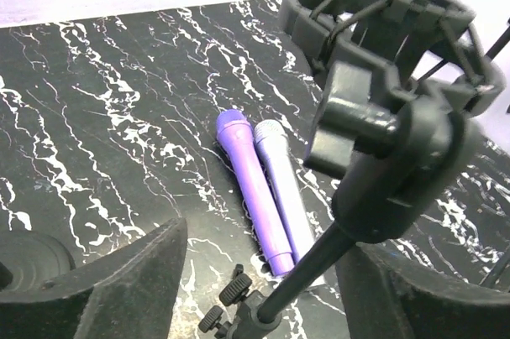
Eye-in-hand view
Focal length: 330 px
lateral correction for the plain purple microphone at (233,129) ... left: 37mm
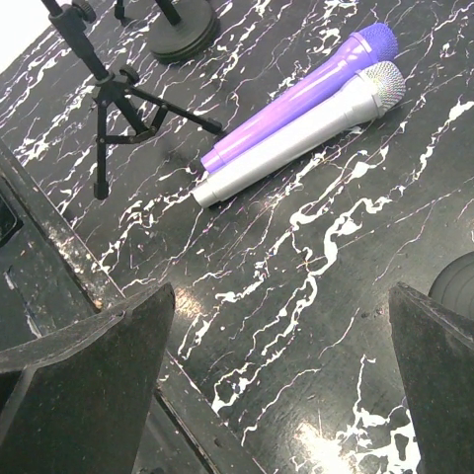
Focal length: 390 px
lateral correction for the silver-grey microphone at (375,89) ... right: 87mm
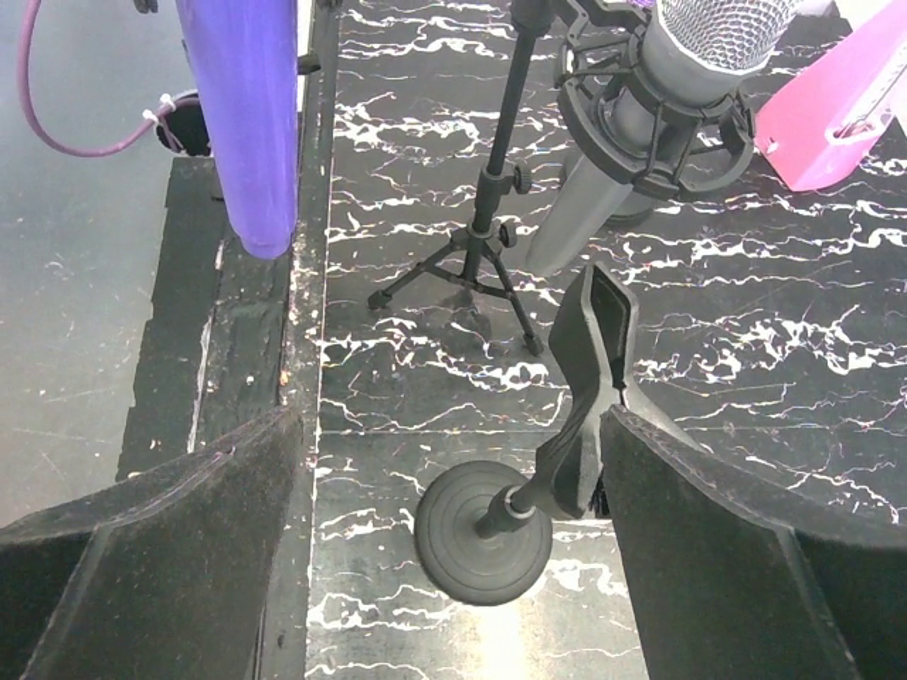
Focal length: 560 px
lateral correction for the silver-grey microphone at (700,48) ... right: 93mm
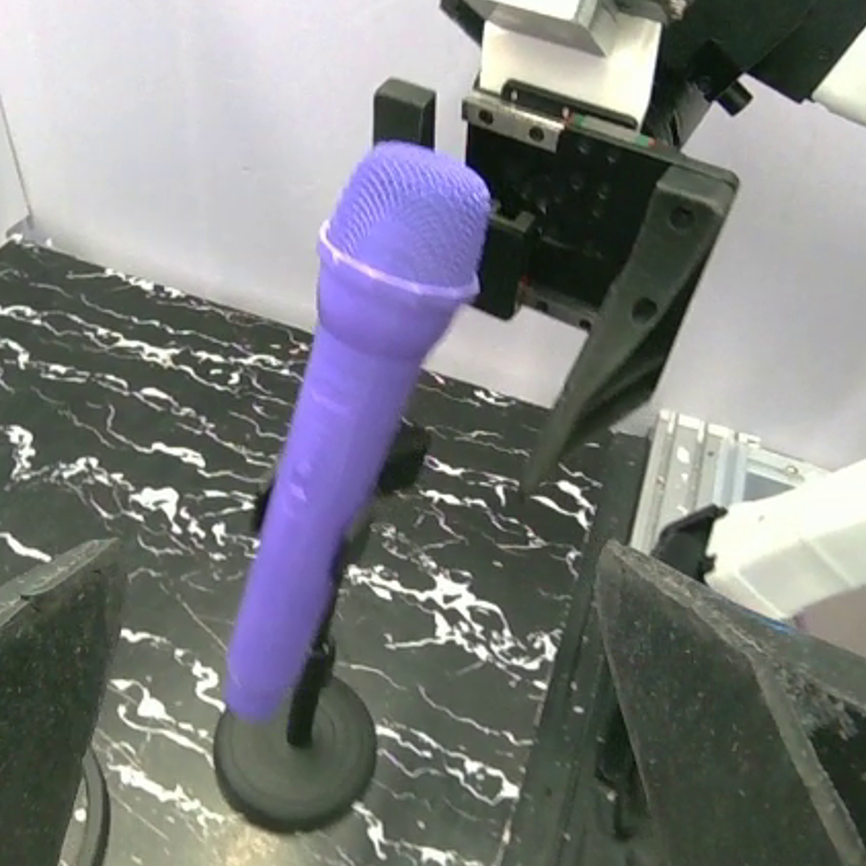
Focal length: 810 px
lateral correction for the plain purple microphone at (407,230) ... right: 12mm
